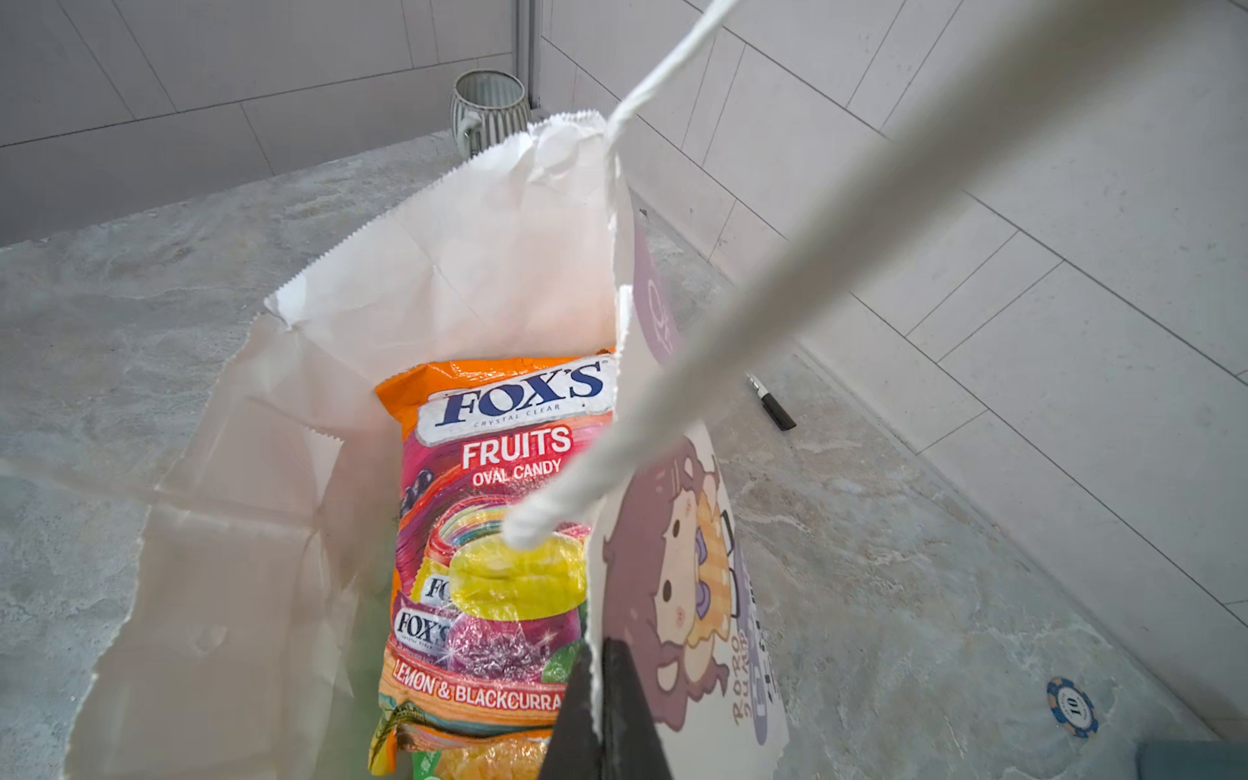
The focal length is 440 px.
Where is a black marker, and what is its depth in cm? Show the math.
Pixel: (773, 407)
Opposite edges: (748, 378), (790, 428)
Size in pixels = √((790 - 748)² + (428 - 378)²) = 65 px
Actual size ≈ 6.5 cm
Distance = focal length · actual size / size in pixels = 440 · 6.5 / 65 = 44.0 cm
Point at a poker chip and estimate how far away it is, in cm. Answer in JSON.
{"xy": [1068, 700], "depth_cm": 37.0}
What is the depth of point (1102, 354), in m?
0.344
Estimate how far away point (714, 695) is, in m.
0.119
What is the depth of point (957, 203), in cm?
37.1
